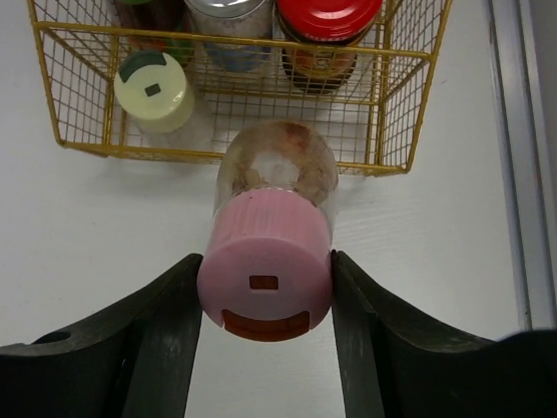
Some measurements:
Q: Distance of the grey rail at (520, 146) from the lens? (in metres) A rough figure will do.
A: 0.42 metres
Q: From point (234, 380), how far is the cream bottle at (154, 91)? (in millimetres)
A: 299 millimetres
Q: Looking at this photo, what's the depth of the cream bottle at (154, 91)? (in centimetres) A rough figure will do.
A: 26 centimetres
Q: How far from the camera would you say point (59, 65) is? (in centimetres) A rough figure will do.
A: 40 centimetres
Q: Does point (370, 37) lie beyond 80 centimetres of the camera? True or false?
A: false
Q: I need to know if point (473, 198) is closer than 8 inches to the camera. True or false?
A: false
